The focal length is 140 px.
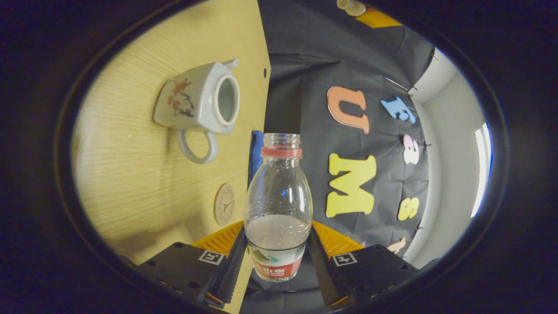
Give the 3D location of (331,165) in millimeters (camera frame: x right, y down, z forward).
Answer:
(260, 31, 698)

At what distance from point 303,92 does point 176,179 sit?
833 millimetres

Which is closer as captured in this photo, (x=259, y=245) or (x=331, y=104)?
(x=259, y=245)

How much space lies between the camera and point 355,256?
0.06 metres

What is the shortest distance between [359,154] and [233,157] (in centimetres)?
69.7

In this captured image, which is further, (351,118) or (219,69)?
(351,118)

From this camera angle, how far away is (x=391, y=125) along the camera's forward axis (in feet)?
2.64

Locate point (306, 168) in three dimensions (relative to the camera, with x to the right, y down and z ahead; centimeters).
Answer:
(12.7, 4.9, 68.6)

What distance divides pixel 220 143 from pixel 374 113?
1.03 m

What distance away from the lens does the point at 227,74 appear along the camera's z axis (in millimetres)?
123

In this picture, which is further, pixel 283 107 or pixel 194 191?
pixel 283 107

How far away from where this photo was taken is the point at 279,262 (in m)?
0.10

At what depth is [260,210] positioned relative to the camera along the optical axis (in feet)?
0.34

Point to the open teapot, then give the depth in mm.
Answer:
(198, 100), 99 mm

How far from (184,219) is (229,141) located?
229mm

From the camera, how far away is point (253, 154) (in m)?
0.47

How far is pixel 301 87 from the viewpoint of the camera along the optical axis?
763 millimetres

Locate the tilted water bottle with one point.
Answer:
[278, 205]

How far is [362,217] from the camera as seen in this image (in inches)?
26.08
